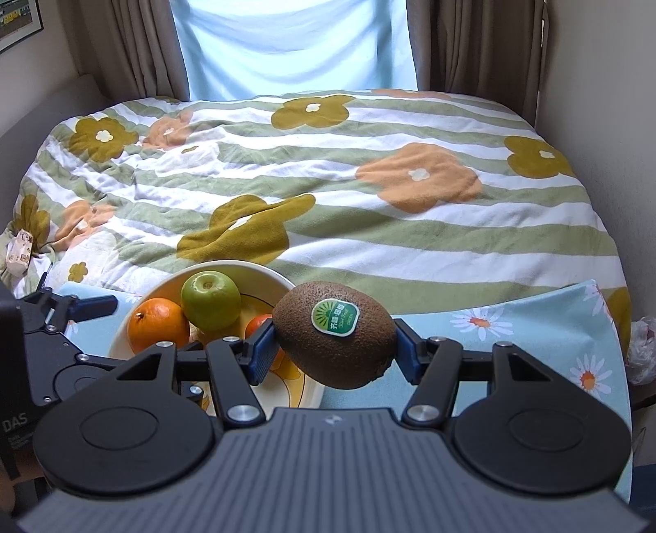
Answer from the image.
Which is the closer of the two, the light blue daisy cloth at (513,328) or the surface at (196,76)? the light blue daisy cloth at (513,328)
Estimate, in the real 3D scene, the distance from the surface at (138,288) to the surface at (179,79). 1253 mm
camera distance: the brown kiwi at (334,334) less than the surface at (179,79)? Answer yes or no. yes
Which is at less depth: the surface at (138,288) or the surface at (149,177)? the surface at (138,288)
